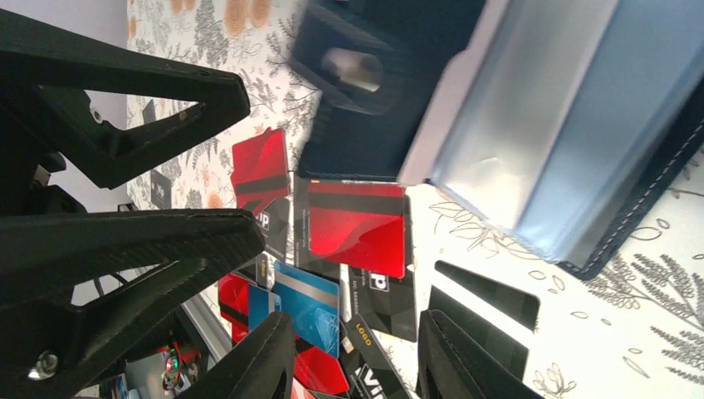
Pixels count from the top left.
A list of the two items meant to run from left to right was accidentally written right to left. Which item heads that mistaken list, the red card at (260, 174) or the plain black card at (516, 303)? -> the plain black card
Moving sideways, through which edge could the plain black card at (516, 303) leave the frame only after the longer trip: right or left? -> left
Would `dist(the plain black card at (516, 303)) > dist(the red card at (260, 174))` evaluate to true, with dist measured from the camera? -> no
